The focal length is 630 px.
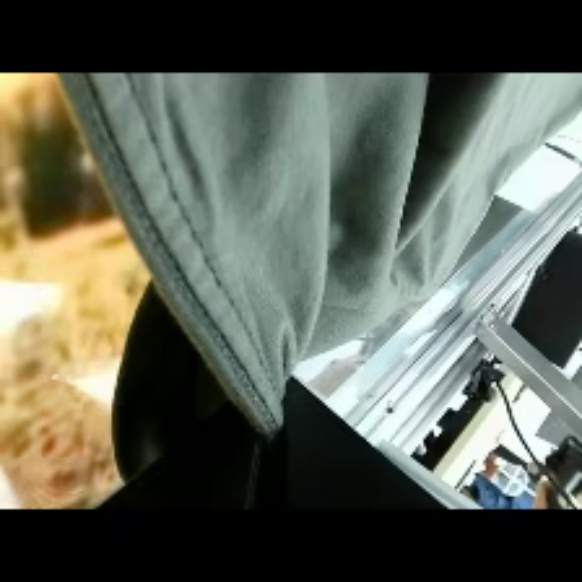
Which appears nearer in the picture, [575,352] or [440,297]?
[440,297]

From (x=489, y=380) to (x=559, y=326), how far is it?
0.09 m

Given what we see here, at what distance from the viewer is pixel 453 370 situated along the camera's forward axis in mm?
634

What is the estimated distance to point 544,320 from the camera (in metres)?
0.67

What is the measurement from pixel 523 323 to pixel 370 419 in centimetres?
31.8

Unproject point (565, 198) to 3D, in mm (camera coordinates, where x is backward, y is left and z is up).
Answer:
(-653, -307, 107)

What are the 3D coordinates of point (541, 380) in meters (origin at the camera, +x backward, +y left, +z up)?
(-0.509, -0.221, -0.065)

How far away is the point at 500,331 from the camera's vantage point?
54.8cm

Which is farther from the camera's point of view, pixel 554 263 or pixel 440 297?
pixel 554 263

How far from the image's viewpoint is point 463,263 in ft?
1.51

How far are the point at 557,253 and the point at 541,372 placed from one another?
187 mm

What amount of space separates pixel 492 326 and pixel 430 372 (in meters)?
0.09

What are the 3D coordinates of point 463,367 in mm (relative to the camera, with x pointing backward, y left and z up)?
(-655, -202, -70)

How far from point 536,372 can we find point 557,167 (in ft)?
0.61

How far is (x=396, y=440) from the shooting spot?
1.850 feet

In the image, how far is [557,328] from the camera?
66.7 cm

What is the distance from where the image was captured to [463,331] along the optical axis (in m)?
0.54

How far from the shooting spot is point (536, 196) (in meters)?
0.56

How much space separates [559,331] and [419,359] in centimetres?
24.6

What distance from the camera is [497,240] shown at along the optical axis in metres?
0.50
